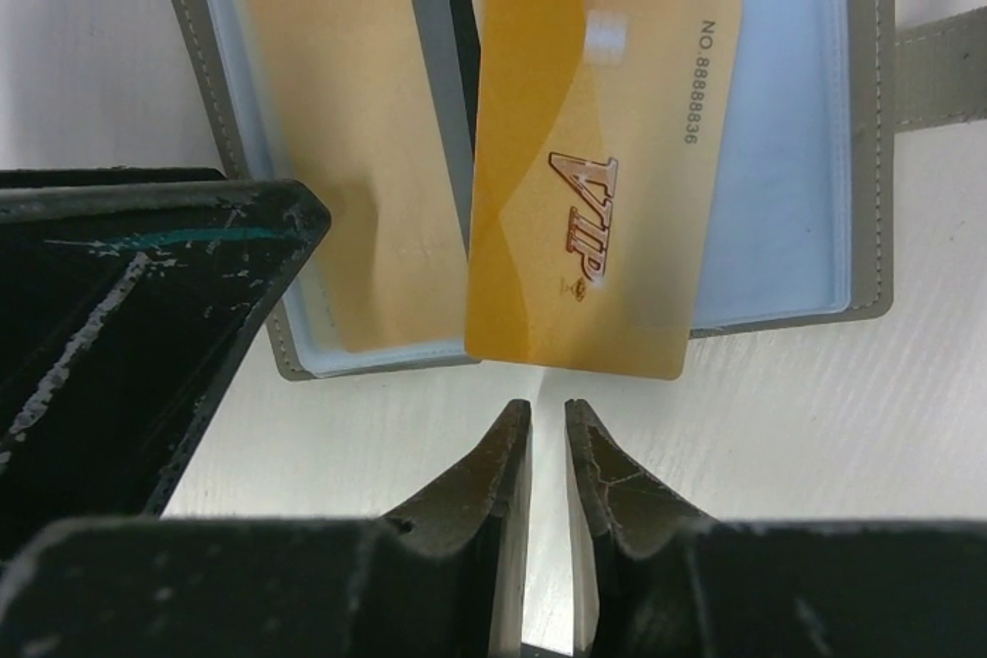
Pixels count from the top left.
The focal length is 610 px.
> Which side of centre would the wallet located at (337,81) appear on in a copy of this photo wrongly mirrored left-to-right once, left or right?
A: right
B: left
A
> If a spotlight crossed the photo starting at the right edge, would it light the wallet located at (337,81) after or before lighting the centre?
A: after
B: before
A
